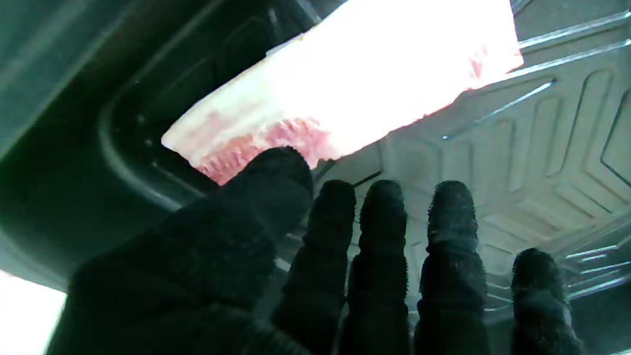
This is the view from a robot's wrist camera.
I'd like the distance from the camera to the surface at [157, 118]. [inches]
6.0 in
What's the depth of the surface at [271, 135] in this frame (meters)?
0.147 m
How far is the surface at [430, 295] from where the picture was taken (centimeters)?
10.8 cm
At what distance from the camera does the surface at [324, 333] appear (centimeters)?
9.4 cm
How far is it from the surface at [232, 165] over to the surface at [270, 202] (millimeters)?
86 mm
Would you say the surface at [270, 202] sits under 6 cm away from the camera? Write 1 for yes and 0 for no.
0
